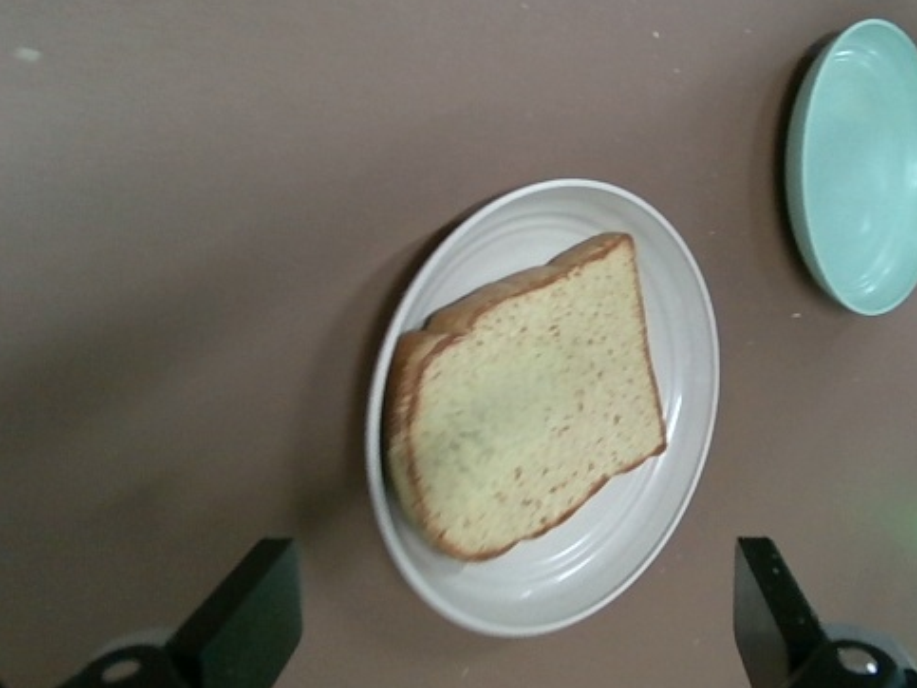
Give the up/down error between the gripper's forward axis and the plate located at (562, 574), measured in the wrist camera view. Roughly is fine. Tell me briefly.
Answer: 93 mm down in the tool frame.
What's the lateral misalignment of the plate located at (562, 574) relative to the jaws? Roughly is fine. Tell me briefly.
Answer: Around 8 mm right.
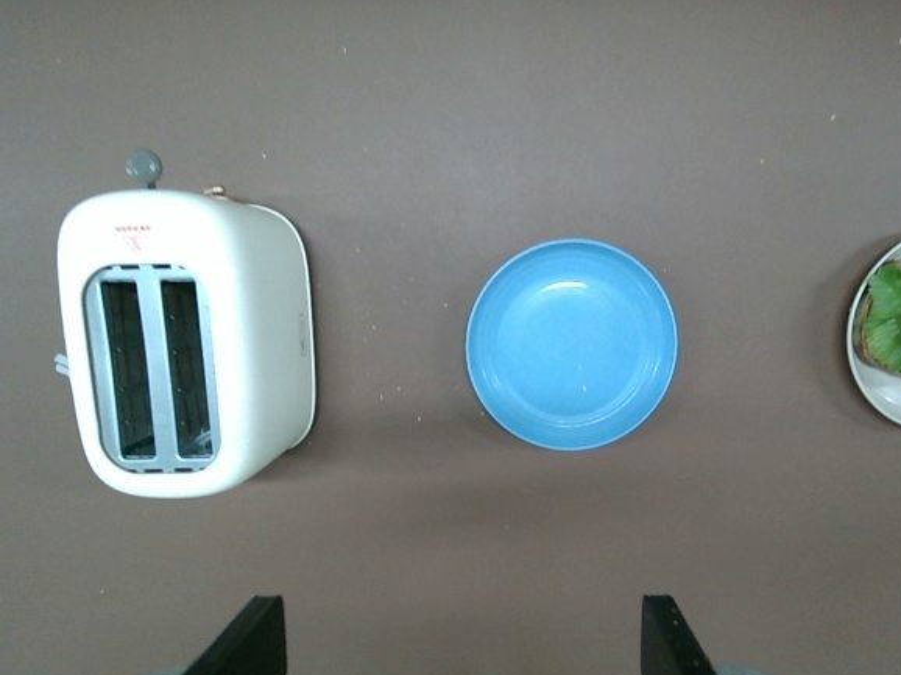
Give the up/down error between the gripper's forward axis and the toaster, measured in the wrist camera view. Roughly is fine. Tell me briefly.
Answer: 96 mm up in the tool frame.
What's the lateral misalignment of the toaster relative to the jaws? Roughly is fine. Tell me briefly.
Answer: Around 221 mm left.
